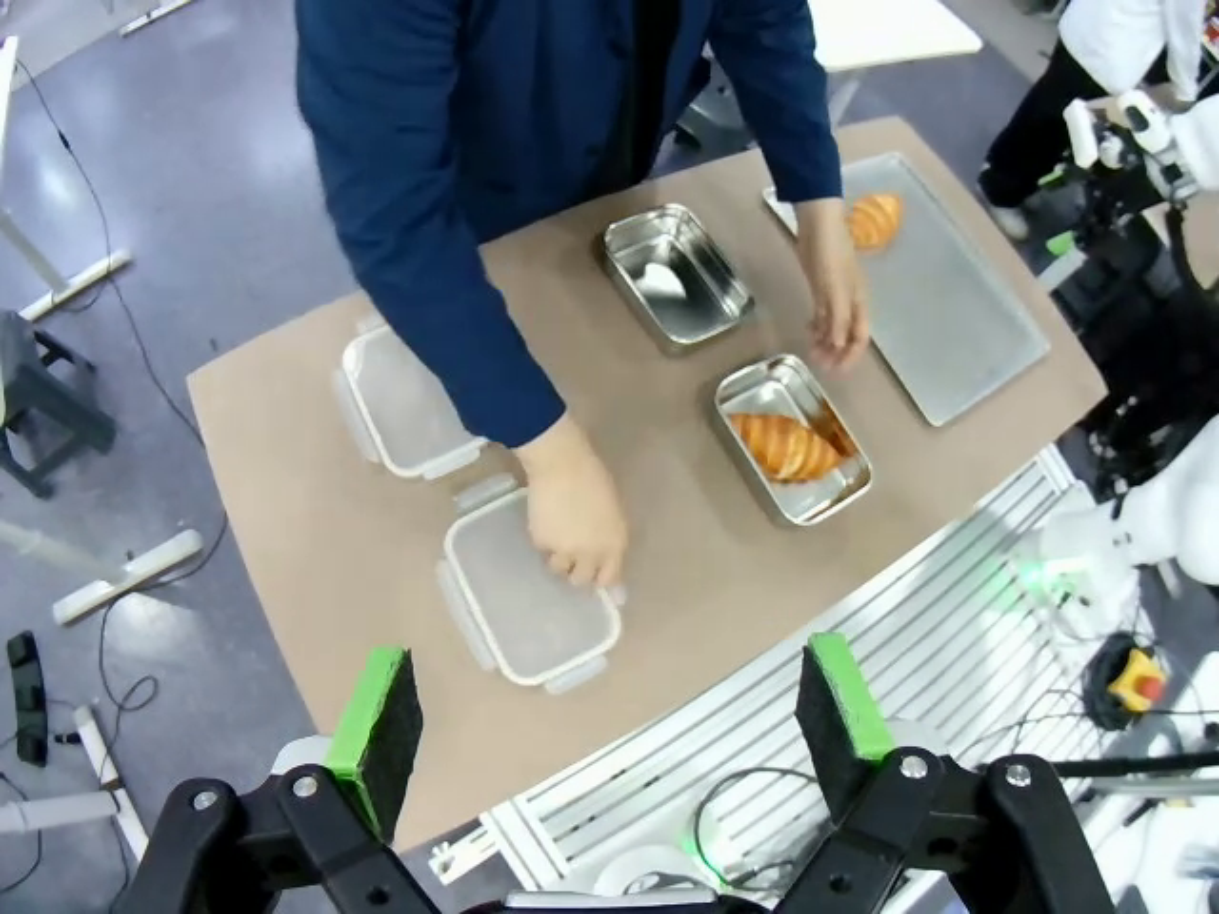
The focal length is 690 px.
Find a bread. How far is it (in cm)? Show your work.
Location: (789, 452)
Opposite edges: (754, 415), (817, 478)
Span in the image = √((817 − 754)² + (478 − 415)²) = 89 px
Real span ≈ 10.3 cm
Distance = focal length × real span / span in the image = 690 × 10.3 / 89 = 79.9 cm
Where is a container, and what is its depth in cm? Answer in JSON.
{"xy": [675, 277], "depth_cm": 85.4}
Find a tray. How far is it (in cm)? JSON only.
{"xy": [955, 332], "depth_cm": 89.0}
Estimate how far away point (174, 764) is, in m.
1.332
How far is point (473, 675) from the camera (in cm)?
66.6
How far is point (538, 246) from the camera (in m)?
0.843
